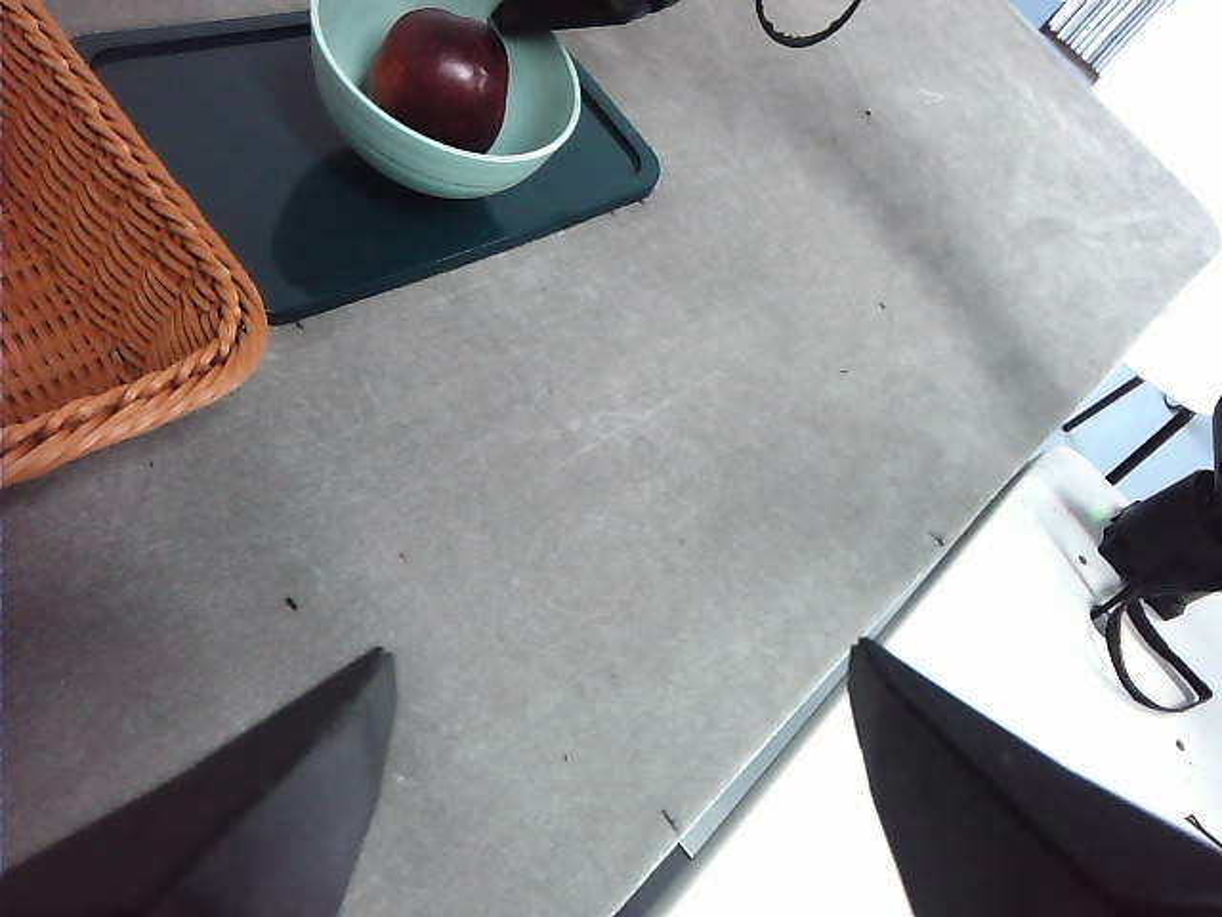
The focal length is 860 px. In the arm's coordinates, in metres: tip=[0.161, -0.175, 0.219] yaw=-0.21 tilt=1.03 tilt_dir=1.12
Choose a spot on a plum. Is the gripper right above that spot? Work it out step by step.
Plum: pixel (445, 73)
Spot straight below the gripper: (398, 903)
Offset right in the picture ≈ -0.040 m (measured in the arm's xy plane; from this camera angle, the point appears right of the landing spot)
Offset up in the picture ≈ 0.313 m
Picture right, in the arm's axes = (cos(yaw), sin(yaw)) = (cos(-0.21), sin(-0.21)) = (0.978, -0.208)
Picture up, in the arm's axes = (-sin(yaw), cos(yaw)) = (0.208, 0.978)
Move = offset right * picture right + offset up * picture up = -0.040 * (0.978, -0.208) + 0.313 * (0.208, 0.978) = (0.026, 0.314) m
Goal = tip + move = (0.161, -0.175) + (0.026, 0.314) = (0.187, 0.139) m
Length of the move = sqrt(0.026^2 + 0.314^2) = 0.315 m
Lined up (within 0.02 m)? 0.315 >= 0.02, so no
